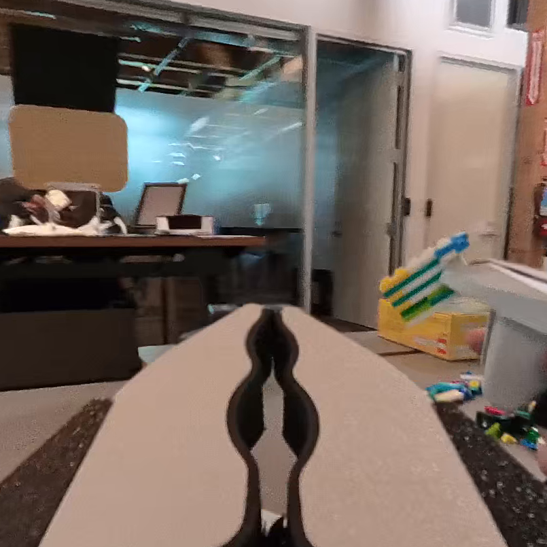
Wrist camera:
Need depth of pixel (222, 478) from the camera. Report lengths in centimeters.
7.6 centimeters.
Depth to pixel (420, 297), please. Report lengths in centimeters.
27.0 centimeters.
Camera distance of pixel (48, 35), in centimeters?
157.5 centimeters.
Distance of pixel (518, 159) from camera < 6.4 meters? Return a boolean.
True
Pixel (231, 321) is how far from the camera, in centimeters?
11.7 centimeters.
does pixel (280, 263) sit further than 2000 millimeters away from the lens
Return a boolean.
True
